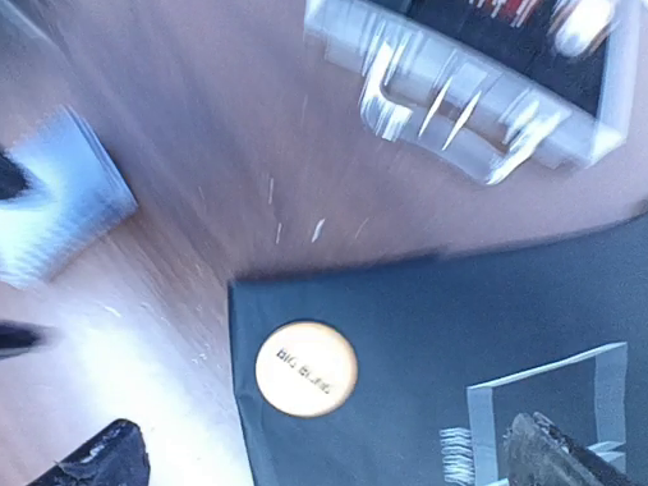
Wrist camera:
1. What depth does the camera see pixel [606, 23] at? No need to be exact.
10 inches.
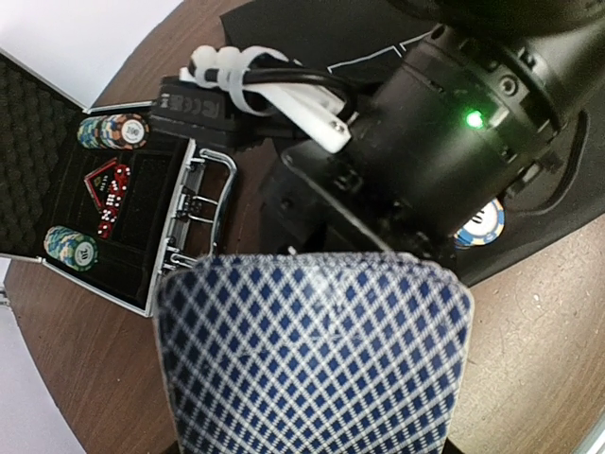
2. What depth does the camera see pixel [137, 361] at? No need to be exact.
11 inches.
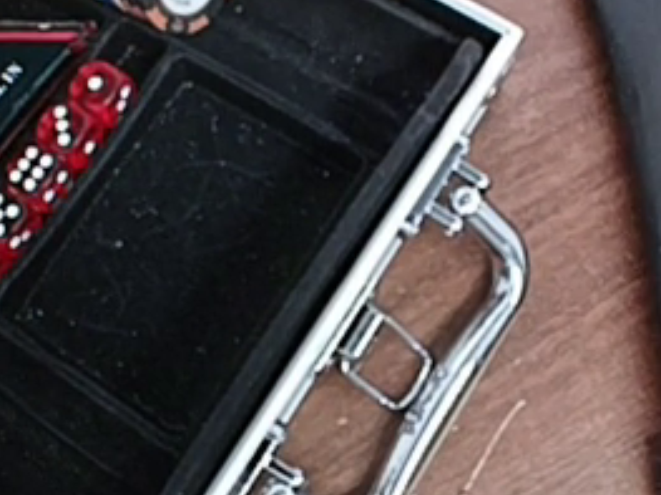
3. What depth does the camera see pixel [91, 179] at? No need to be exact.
10 inches.
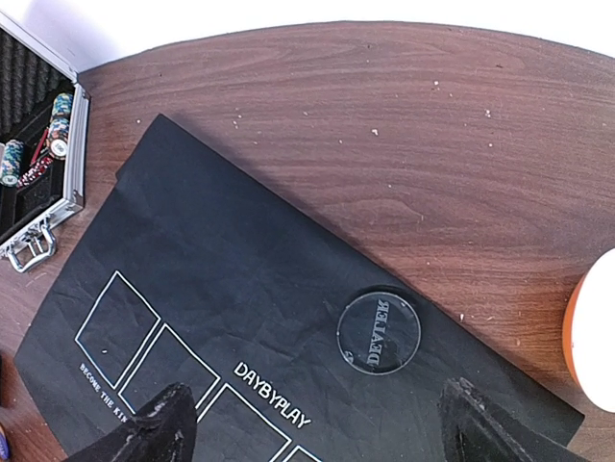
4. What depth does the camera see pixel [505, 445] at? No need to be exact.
2 inches.
